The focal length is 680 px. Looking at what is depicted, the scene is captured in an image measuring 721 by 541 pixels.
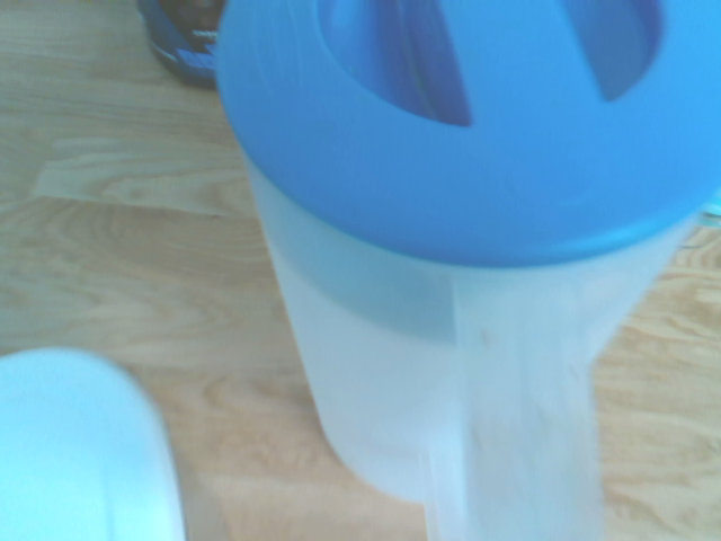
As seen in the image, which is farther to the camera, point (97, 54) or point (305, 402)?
point (97, 54)

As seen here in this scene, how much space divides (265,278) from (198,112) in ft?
0.45

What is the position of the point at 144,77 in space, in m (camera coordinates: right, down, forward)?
(-0.150, -0.129, 0.475)

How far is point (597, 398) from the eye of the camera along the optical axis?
0.36 meters

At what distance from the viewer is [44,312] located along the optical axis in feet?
1.27

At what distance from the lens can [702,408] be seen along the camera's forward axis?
0.36m

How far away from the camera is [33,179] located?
0.43m

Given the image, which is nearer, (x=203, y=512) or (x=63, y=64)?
(x=203, y=512)

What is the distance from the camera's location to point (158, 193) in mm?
427

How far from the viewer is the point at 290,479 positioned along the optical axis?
0.34 metres

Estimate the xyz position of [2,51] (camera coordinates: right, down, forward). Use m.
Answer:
(-0.253, -0.150, 0.486)

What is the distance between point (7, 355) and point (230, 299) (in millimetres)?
122

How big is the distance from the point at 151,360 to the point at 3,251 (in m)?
0.12

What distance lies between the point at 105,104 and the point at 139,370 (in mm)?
196

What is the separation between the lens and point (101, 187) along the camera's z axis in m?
0.43

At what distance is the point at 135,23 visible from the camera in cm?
50.0
